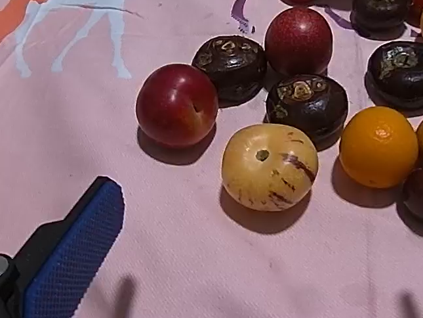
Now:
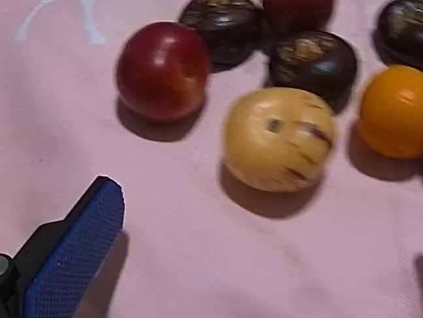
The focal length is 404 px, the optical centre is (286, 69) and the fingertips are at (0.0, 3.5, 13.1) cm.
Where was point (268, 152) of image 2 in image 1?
[256, 177]
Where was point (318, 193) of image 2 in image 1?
[301, 214]
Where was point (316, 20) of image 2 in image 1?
[312, 63]
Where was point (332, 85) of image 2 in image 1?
[321, 122]
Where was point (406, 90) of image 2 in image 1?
[380, 129]
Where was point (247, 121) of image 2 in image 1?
[241, 151]
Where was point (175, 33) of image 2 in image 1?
[187, 74]
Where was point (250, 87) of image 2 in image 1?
[253, 121]
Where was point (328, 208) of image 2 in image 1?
[309, 227]
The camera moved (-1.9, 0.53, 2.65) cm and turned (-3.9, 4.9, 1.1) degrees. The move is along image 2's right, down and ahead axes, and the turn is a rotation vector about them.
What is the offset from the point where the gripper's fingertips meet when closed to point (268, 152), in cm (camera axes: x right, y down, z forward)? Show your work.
In image 1: (256, 177)
Lens distortion: small
Corrected for the turn = (256, 177) rotated by (3.9, -4.9, -1.1) degrees = (224, 150)
Disparity in x = 224 − 268 = -44 px
Pixels from centre = 224 − 286 = -62 px
Depth = (focal length × move right − pixels from centre × move ahead) / disparity = (404 × (-1.9) − (-62) × 2.65) / (-44) = (-767.6 − (-164.3)) / (-44) = -603.3 / (-44) = 13.7 cm
Right of the camera = (x − centre x) × depth / focal length = (268 − 286) × 13.7 / 404 = -0.6 cm
Down from the camera = (y − centre y) × depth / focal length = (152 − 69) × 13.7 / 404 = 2.8 cm
Offset = (right, down, depth) − fingertips = (-0.6, 2.8, 13.7) − (0.0, 3.5, 13.1) = (-0.6, -0.7, 0.6) cm
Between the fingers? maybe
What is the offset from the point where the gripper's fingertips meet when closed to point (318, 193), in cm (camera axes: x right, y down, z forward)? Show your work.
In image 1: (301, 214)
Lens distortion: small
Corrected for the turn = (301, 214) rotated by (3.9, -4.9, -1.1) degrees = (269, 184)
Disparity in x = 269 − 318 = -49 px
Pixels from centre = 269 − 286 = -17 px
Depth = (focal length × move right − pixels from centre × move ahead) / disparity = (404 × (-1.9) − (-17) × 2.65) / (-49) = (-767.6 − (-45.05)) / (-49) = -722.55 / (-49) = 14.7 cm
Right of the camera ≈ 1.2 cm
Down from the camera ≈ 4.7 cm
Offset = (right, down, depth) − fingertips = (1.2, 4.7, 14.7) − (0.0, 3.5, 13.1) = (1.2, 1.2, 1.6) cm
Between the fingers? maybe
